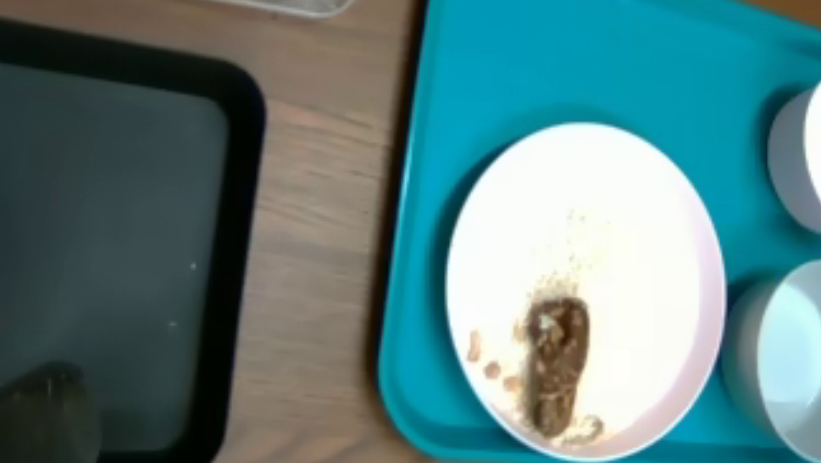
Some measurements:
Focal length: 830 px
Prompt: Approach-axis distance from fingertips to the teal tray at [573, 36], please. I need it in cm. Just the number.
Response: 41.6

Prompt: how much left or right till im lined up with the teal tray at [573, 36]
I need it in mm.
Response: right 49

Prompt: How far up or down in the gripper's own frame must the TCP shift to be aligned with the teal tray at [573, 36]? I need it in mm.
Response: down 113

